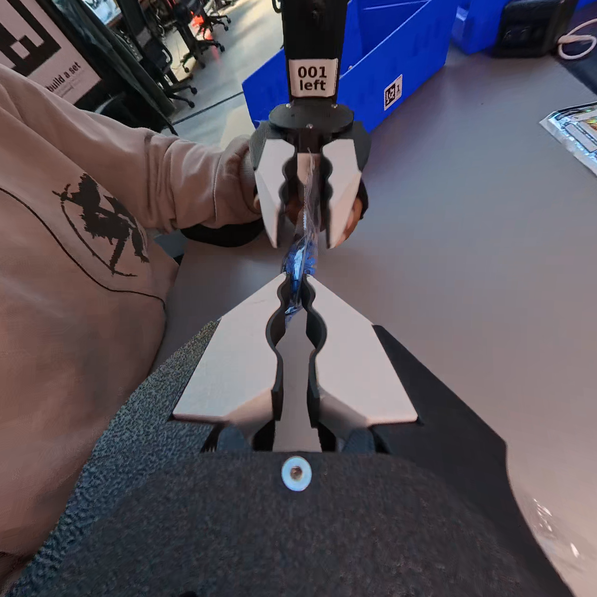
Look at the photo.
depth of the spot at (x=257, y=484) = 4.8 centimetres
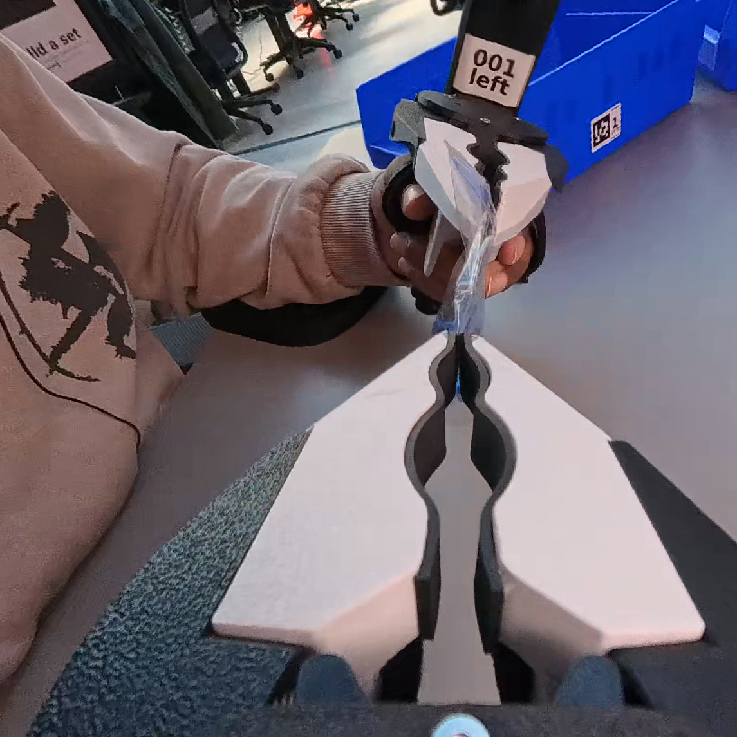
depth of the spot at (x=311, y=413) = 37.2 centimetres
